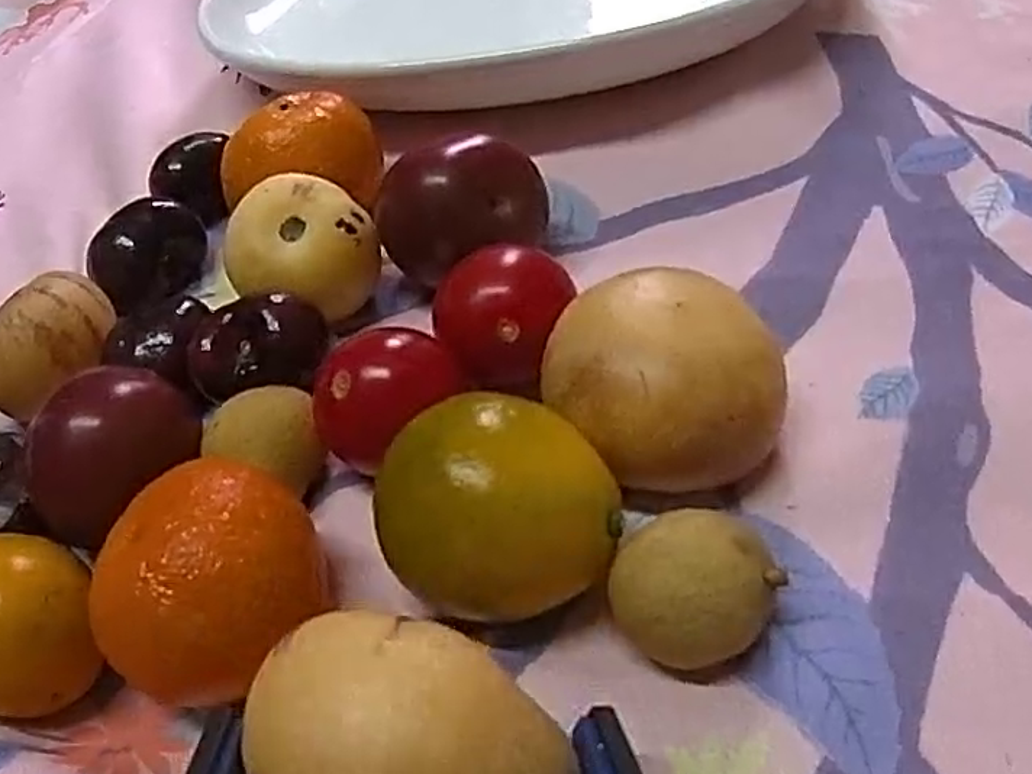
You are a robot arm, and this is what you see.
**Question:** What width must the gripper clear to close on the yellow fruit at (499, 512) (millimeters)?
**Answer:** Looks like 41 mm.

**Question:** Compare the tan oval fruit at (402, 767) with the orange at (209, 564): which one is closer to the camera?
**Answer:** It looks like the tan oval fruit is nearer.

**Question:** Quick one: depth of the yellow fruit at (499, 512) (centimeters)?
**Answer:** Roughly 14.1 cm from the viewpoint.

